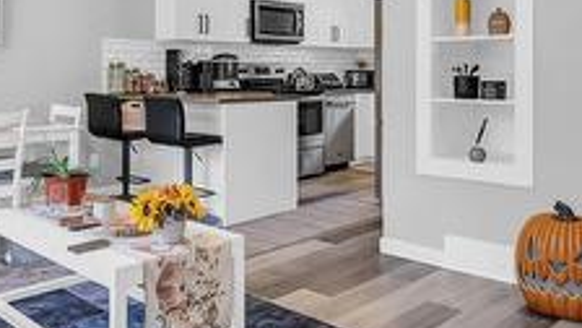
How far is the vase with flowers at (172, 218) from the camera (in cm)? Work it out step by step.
Edges: (129, 213), (207, 213)
Physical size ~ 31.4 cm
Size in pixels = 207 - 129 = 78 px
Focal length ~ 600 px
Depth = focal length * physical size / size in pixels = 600 * 31.4 / 78 = 241.5 cm
